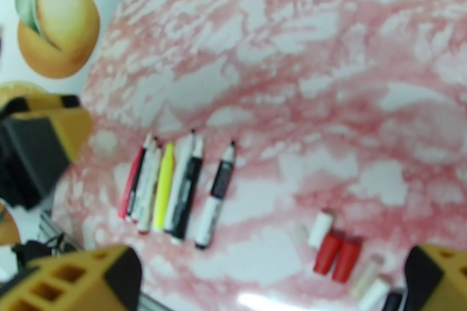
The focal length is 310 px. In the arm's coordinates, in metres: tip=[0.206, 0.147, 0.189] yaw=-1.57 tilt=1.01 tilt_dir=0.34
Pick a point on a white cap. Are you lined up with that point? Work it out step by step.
White cap: at (323, 222)
Going straight down, the gripper lands at: (378, 256)
Error right in the image ≈ -0.046 m
Error up in the image ≈ 0.036 m
Image right, in the arm's axes = (cos(yaw), sin(yaw)) = (cos(-1.57), sin(-1.57)) = (0.001, -1.000)
Image up, in the arm's axes = (-sin(yaw), cos(yaw)) = (1.000, 0.001)
Move = error right * image right + error up * image up = -0.046 * (0.001, -1.000) + 0.036 * (1.000, 0.001) = (0.036, 0.046) m
Goal = tip + move = (0.206, 0.147) + (0.036, 0.046) = (0.242, 0.193) m
Distance to move = sqrt(0.036^2 + 0.046^2) = 0.058 m
Lined up (within 0.02 m)? 0.058 >= 0.02, so no
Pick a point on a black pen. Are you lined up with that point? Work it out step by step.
Black pen: at (193, 166)
Going straight down, the gripper lands at: (378, 256)
Error right in the image ≈ -0.203 m
Error up in the image ≈ 0.111 m
Image right, in the arm's axes = (cos(yaw), sin(yaw)) = (cos(-1.57), sin(-1.57)) = (0.001, -1.000)
Image up, in the arm's axes = (-sin(yaw), cos(yaw)) = (1.000, 0.001)
Move = error right * image right + error up * image up = -0.203 * (0.001, -1.000) + 0.111 * (1.000, 0.001) = (0.111, 0.203) m
Goal = tip + move = (0.206, 0.147) + (0.111, 0.203) = (0.317, 0.350) m
Distance to move = sqrt(0.111^2 + 0.203^2) = 0.231 m
Lined up (within 0.02 m)? 0.231 >= 0.02, so no
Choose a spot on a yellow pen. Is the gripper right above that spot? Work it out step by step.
Yellow pen: at (165, 176)
Going straight down, the gripper lands at: (378, 256)
Error right in the image ≈ -0.256 m
Error up in the image ≈ 0.104 m
Image right, in the arm's axes = (cos(yaw), sin(yaw)) = (cos(-1.57), sin(-1.57)) = (0.001, -1.000)
Image up, in the arm's axes = (-sin(yaw), cos(yaw)) = (1.000, 0.001)
Move = error right * image right + error up * image up = -0.256 * (0.001, -1.000) + 0.104 * (1.000, 0.001) = (0.104, 0.256) m
Goal = tip + move = (0.206, 0.147) + (0.104, 0.256) = (0.310, 0.403) m
Distance to move = sqrt(0.104^2 + 0.256^2) = 0.276 m
Lined up (within 0.02 m)? 0.276 >= 0.02, so no
